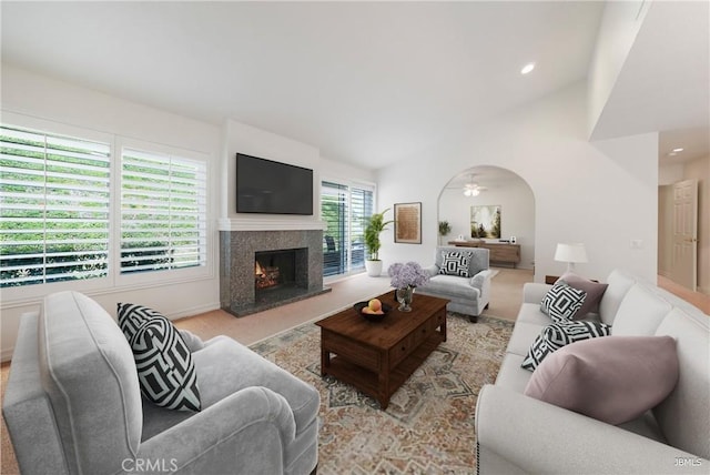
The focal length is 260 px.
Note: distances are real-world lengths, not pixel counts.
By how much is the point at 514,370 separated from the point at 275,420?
4.18ft

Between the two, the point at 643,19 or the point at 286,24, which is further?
the point at 286,24

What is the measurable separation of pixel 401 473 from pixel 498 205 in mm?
7876

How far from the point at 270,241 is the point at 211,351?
2.61m

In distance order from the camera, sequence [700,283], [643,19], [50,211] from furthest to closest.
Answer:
[700,283], [50,211], [643,19]

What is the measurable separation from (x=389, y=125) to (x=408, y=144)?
1.03 m

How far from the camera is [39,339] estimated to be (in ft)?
3.04

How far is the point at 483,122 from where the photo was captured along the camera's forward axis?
4887 mm

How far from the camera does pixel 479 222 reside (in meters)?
8.05

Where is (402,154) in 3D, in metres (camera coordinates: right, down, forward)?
(1.04, -1.82, 5.81)

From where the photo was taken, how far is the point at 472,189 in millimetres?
6816

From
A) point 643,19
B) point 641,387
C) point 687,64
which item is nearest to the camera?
point 641,387

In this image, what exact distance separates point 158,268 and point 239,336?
1.37m

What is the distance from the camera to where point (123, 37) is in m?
2.16

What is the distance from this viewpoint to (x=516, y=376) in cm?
140

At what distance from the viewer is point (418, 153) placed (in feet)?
18.8

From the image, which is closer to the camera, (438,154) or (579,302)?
(579,302)

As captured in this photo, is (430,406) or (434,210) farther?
(434,210)

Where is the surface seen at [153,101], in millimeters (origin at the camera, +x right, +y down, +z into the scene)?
(-2254, -1522, 2947)

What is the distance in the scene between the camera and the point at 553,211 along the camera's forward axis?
4309 mm

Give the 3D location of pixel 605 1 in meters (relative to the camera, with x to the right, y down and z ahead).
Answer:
(2.52, -2.38, 2.65)

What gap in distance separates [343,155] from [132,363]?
490 cm

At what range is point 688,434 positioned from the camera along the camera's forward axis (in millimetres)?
831
